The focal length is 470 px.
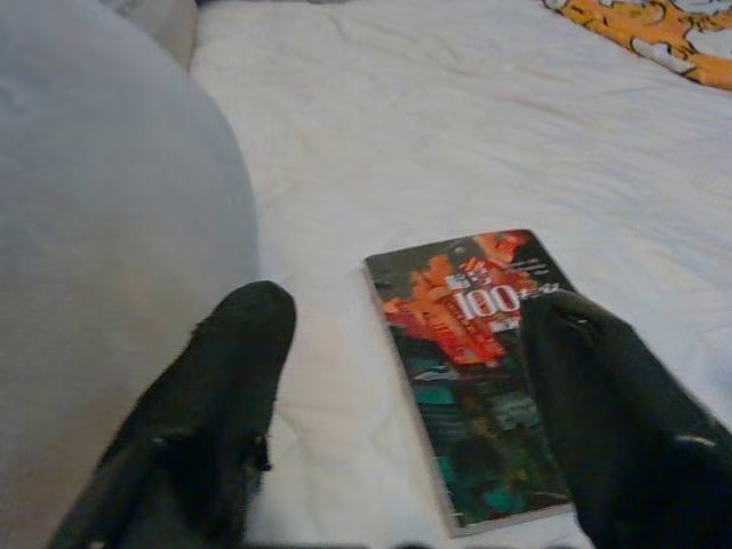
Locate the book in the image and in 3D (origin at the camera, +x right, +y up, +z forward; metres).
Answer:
(480,365), at (0.074, -0.059, 0.310)

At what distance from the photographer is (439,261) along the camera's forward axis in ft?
1.245

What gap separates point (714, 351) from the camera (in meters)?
0.342

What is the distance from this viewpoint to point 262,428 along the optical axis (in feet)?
0.279

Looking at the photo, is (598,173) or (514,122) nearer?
(598,173)

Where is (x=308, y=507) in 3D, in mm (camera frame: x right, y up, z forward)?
(-34, -125, 252)

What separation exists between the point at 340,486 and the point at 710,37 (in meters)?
0.997

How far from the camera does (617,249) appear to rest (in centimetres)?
42.0

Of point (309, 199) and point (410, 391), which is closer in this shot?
point (410, 391)

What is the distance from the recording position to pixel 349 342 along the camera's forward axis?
33.0 cm

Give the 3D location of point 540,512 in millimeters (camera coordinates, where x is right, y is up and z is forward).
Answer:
(92, -127, 250)

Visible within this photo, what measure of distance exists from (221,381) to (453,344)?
26.8 centimetres

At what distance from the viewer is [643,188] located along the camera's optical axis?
49.6 cm

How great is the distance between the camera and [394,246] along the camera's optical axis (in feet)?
1.345

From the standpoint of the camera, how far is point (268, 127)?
0.564 m

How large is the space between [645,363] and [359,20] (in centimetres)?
96.1

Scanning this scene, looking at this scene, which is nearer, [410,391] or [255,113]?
[410,391]

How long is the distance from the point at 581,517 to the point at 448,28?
0.939m
